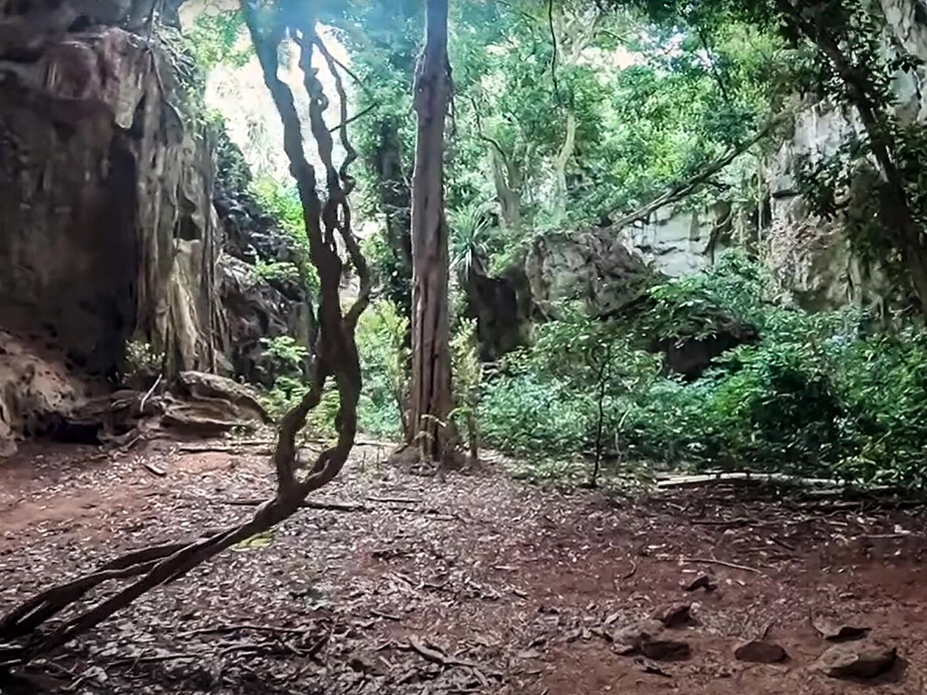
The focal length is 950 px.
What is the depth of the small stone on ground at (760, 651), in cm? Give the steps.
Edges: (732, 652), (788, 655)
Physical size ≈ 25.8 cm
Apparent size = √((788 − 732)² + (655 − 652)²) = 56 px
Depth = focal length × physical size ÷ apparent size = 950 × 25.8 ÷ 56 = 437.7 cm
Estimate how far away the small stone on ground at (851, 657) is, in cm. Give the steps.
Edges: (815, 662), (898, 658)
Physical size ≈ 36.3 cm
Apparent size = √((898 − 815)² + (662 − 658)²) = 83 px
Depth = focal length × physical size ÷ apparent size = 950 × 36.3 ÷ 83 = 415.5 cm
